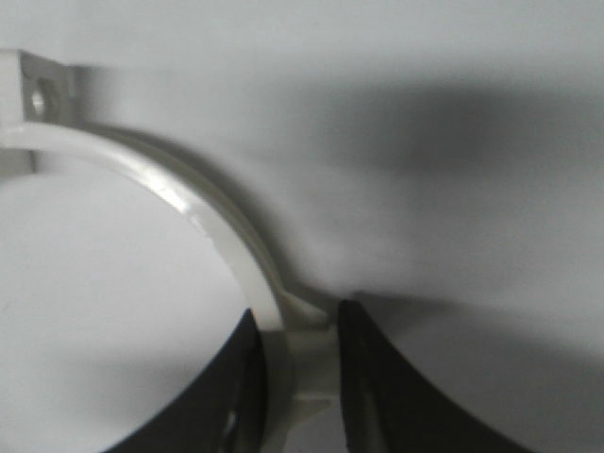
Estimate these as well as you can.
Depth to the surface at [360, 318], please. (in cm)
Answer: Depth: 10 cm.
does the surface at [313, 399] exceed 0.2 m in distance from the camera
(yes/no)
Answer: no
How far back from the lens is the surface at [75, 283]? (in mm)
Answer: Its depth is about 124 mm.
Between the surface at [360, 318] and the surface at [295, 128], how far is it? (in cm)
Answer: Looks like 5 cm.
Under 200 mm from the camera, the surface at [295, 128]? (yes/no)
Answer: yes
